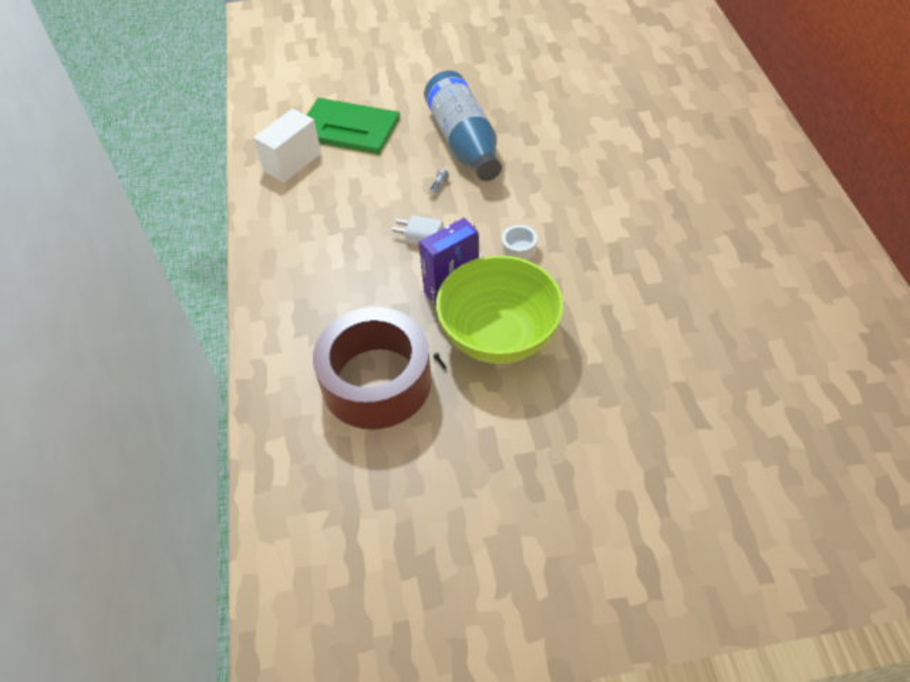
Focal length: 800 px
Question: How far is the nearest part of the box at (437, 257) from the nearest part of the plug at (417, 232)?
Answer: 4 centimeters

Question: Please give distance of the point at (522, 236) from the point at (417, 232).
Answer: 11 centimeters

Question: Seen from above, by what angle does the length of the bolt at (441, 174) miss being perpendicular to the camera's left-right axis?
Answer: 28°

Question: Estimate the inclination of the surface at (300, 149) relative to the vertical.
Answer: 0°

